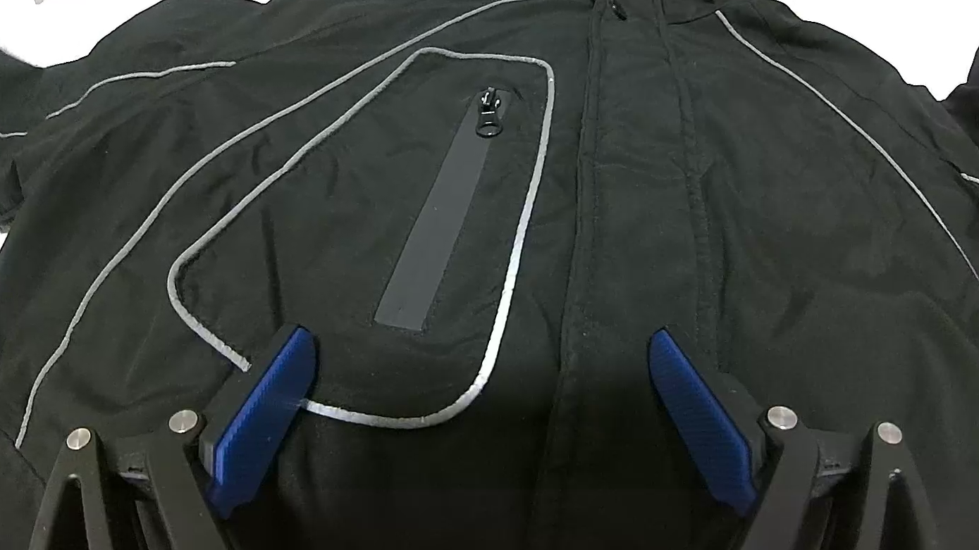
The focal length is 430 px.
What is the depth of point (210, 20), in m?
0.23
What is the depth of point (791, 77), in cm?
18.2
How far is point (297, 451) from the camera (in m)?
0.08
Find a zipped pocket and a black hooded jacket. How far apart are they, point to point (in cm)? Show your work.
Zipped pocket: at (445, 204), depth: about 13.6 cm
Black hooded jacket: at (698, 163), depth: about 14.0 cm
Difference across the image: about 8.9 cm
Depth difference = 14.0 - 13.6 = 0.4 cm
Total distance = sqrt(difference across the image^2 + depth difference^2) = sqrt(8.9^2 + 0.4^2) = 8.9 cm
